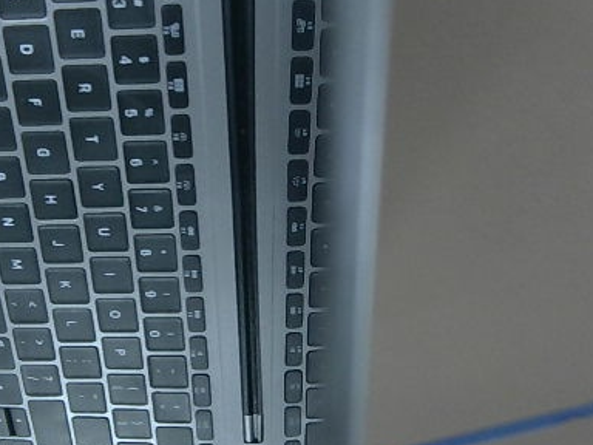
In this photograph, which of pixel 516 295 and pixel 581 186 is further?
pixel 516 295

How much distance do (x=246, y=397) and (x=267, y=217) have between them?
8.6cm

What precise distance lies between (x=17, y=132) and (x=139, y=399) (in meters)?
0.128

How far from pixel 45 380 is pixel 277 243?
11.9cm

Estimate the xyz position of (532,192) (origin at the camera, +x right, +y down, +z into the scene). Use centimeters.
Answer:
(10.3, -1.3, 32.6)

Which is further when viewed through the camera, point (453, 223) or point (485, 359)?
point (485, 359)

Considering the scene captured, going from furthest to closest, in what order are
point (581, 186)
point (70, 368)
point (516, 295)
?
1. point (516, 295)
2. point (581, 186)
3. point (70, 368)

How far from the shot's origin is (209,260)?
0.893 feet

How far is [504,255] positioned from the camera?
1.125 feet

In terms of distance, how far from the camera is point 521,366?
1.249 ft

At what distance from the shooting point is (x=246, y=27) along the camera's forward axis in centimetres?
22.4

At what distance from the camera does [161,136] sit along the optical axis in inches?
9.74

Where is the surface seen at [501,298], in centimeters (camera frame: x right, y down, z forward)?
(9.8, 3.7, 35.7)

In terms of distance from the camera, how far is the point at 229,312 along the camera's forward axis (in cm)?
28.5

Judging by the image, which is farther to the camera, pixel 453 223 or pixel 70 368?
pixel 453 223

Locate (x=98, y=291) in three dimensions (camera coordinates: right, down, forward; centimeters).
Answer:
(-7.8, 2.7, 27.8)

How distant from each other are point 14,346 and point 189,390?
7.6 cm

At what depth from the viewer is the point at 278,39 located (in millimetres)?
235

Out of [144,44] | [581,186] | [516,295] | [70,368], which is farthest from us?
[516,295]

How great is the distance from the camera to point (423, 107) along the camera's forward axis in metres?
0.299

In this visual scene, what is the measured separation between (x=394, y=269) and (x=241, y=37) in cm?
15.5

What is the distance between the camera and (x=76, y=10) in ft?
0.742

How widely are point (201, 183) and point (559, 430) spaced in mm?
265
